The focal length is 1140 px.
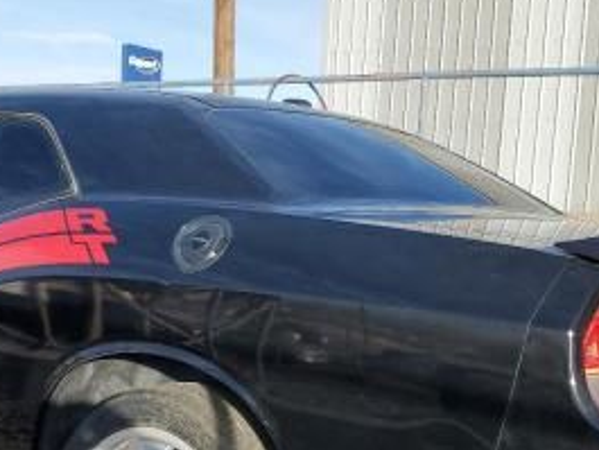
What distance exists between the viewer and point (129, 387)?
2.76 metres

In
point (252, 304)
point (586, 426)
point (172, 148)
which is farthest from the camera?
point (172, 148)

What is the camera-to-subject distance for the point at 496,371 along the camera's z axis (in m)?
2.21

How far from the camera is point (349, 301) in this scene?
2405 millimetres

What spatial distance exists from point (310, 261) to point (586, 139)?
1191 centimetres

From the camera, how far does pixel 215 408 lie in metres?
2.60

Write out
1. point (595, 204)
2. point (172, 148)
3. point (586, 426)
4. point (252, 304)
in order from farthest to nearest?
point (595, 204), point (172, 148), point (252, 304), point (586, 426)

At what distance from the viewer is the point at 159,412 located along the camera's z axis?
2.65m

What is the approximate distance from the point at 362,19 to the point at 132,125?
13.3 m

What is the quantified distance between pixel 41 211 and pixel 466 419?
1.43 m

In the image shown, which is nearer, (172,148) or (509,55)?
(172,148)

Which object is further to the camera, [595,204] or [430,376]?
[595,204]

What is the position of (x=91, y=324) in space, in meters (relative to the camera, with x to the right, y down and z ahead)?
(-0.52, 0.25, 2.82)

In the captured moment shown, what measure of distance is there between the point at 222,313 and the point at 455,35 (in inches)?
521

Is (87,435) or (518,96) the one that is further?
(518,96)

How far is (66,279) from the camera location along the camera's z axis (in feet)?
9.55

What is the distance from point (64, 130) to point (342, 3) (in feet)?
44.1

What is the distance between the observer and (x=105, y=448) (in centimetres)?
276

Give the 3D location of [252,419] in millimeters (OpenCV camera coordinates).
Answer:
(-108, 441, 2552)

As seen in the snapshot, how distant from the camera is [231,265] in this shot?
8.60ft

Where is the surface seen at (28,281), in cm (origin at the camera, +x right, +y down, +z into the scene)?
(-72, 15, 299)

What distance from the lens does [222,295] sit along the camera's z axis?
2596 millimetres

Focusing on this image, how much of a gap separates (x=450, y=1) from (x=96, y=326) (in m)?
13.1
